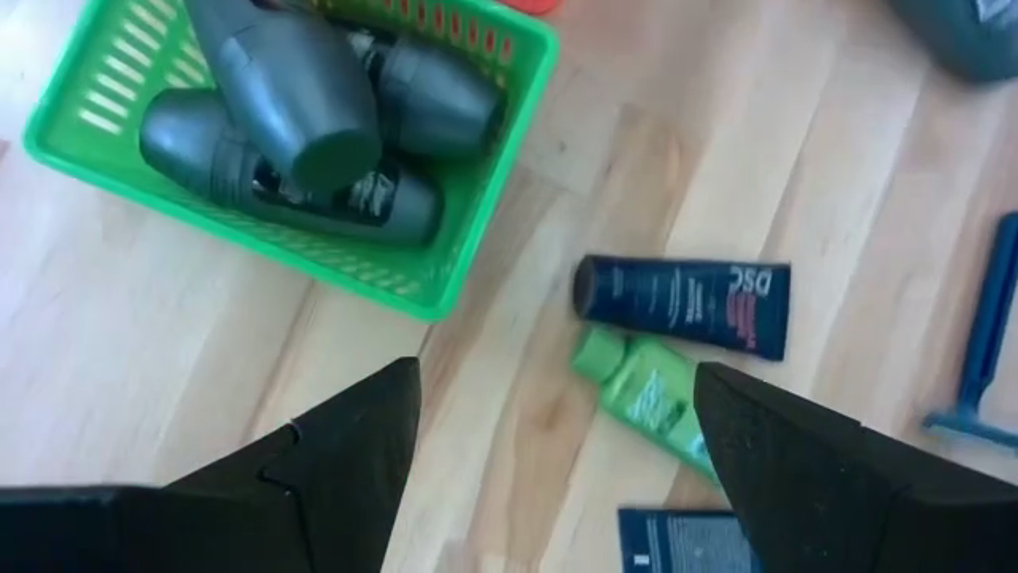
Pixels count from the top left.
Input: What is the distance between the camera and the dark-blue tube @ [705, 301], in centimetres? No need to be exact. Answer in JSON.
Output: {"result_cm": 22}
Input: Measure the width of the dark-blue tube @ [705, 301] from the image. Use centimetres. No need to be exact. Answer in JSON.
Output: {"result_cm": 3}
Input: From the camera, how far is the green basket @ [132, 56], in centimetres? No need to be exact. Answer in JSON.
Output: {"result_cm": 19}
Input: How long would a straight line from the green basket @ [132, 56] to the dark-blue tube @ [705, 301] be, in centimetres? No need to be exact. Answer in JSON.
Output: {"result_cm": 24}
